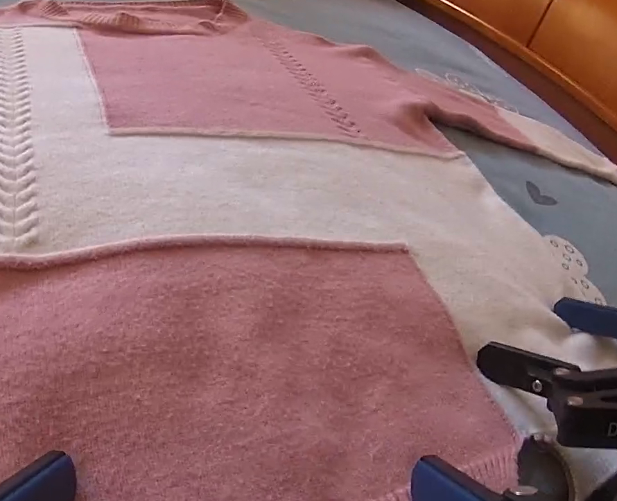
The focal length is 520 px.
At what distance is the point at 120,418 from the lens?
0.493 ft

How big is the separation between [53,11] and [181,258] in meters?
0.35

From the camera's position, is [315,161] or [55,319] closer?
[55,319]

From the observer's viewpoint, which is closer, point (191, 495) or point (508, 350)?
point (191, 495)

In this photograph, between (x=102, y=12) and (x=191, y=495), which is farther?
(x=102, y=12)

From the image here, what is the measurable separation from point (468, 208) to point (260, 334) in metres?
0.22

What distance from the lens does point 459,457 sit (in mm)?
192

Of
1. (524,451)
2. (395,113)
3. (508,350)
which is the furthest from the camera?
(395,113)

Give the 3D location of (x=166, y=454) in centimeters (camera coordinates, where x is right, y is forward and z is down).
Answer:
(-4.4, 14.8, 6.3)

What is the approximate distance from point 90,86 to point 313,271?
0.20 meters

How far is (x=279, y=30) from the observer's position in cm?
52.2

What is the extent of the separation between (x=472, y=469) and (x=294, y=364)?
0.09 meters

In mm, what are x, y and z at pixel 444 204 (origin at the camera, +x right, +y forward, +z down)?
(94, 347, -34)

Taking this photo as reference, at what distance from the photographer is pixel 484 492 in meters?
0.10

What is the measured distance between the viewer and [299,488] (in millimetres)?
156

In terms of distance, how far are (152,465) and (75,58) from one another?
12.24 inches

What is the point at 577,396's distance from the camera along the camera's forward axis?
0.18m

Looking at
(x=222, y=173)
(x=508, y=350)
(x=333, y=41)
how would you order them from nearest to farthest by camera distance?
(x=508, y=350) → (x=222, y=173) → (x=333, y=41)

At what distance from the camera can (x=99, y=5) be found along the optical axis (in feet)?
1.46

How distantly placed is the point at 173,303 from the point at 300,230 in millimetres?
85

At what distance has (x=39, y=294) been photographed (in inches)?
6.84

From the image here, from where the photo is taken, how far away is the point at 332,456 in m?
0.17

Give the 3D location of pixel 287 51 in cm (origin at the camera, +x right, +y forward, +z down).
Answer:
(-1.6, 47.6, -19.4)
